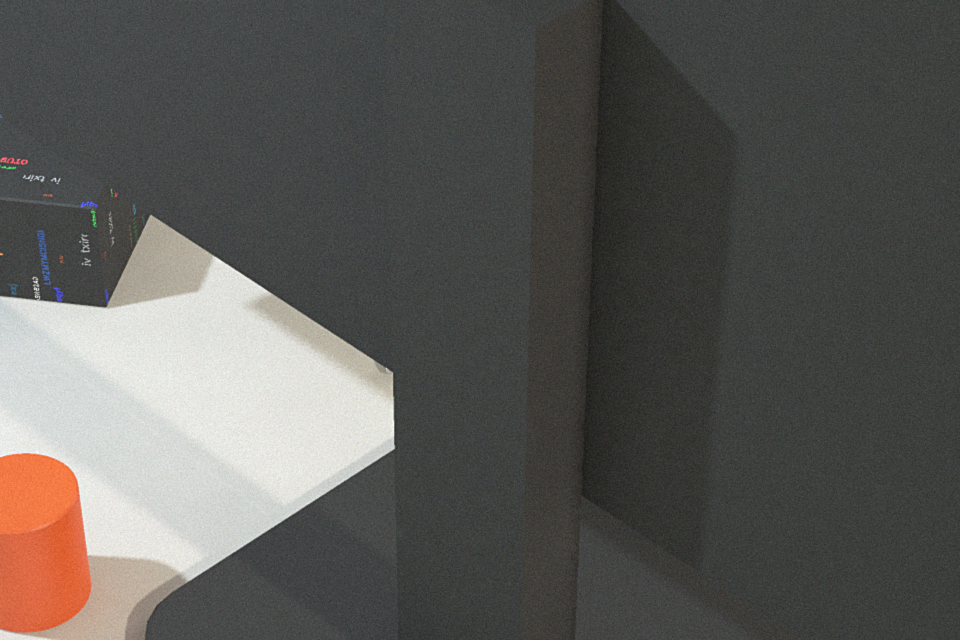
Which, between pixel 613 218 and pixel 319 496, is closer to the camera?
pixel 613 218

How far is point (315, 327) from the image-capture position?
954 mm

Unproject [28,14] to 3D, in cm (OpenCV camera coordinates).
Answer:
(-15.7, -10.6, 83.3)

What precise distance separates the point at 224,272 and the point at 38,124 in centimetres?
14.0

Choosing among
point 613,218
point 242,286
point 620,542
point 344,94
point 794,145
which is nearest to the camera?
point 794,145

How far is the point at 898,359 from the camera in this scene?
59.6cm

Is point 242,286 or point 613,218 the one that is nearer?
point 613,218

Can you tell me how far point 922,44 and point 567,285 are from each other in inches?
5.88

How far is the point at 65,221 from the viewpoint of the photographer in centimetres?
93.8

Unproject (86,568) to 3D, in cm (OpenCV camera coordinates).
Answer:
(-13.6, 8.6, 82.6)

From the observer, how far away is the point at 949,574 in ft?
2.027

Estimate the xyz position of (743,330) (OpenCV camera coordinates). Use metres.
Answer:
(0.070, 0.003, 0.634)

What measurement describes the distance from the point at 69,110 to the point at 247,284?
0.506 feet

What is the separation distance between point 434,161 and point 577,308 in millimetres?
59

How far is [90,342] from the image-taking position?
945 mm

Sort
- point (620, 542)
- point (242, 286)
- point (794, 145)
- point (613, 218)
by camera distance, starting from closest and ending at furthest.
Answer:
point (794, 145) → point (613, 218) → point (620, 542) → point (242, 286)

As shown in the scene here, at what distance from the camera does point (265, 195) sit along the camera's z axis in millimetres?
774

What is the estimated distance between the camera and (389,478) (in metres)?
0.869

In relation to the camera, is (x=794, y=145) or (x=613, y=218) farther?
(x=613, y=218)

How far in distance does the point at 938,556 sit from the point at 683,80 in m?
0.139

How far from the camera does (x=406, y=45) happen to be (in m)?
0.639

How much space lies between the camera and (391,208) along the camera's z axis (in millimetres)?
678

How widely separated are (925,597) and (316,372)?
0.356m
